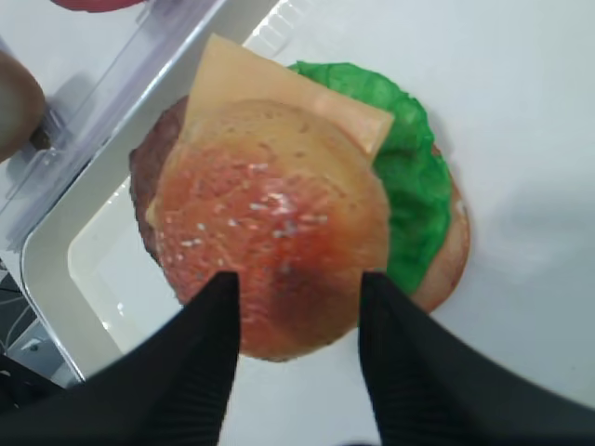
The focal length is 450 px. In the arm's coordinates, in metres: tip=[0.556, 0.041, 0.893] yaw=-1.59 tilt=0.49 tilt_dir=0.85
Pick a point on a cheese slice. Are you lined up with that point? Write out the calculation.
Cheese slice: pixel (246, 78)
Spot straight below the gripper: (305, 296)
Error right in the image ≈ -0.039 m
Error up in the image ≈ 0.071 m
Image right, in the arm's axes = (cos(yaw), sin(yaw)) = (cos(-1.59), sin(-1.59)) = (-0.019, -1.000)
Image up, in the arm's axes = (-sin(yaw), cos(yaw)) = (1.000, -0.019)
Move = error right · image right + error up · image up = -0.039 · (-0.019, -1.000) + 0.071 · (1.000, -0.019) = (0.072, 0.038) m
New position = tip + move = (0.556, 0.041) + (0.072, 0.038) = (0.628, 0.079) m
Length of the move = √(0.072² + 0.038²) = 0.081 m
Lined up (within 0.02 m)? 0.081 ≥ 0.02, so no
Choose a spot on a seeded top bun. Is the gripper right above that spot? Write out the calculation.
Seeded top bun: pixel (274, 255)
Spot straight below the gripper: (305, 296)
Error right in the image ≈ -0.008 m
Error up in the image ≈ 0.011 m
Image right, in the arm's axes = (cos(yaw), sin(yaw)) = (cos(-1.59), sin(-1.59)) = (-0.019, -1.000)
Image up, in the arm's axes = (-sin(yaw), cos(yaw)) = (1.000, -0.019)
Move = error right · image right + error up · image up = -0.008 · (-0.019, -1.000) + 0.011 · (1.000, -0.019) = (0.011, 0.008) m
New position = tip + move = (0.556, 0.041) + (0.011, 0.008) = (0.567, 0.049) m
Length of the move = √(0.011² + 0.008²) = 0.014 m
Lined up (within 0.02 m)? 0.014 < 0.02, so yes
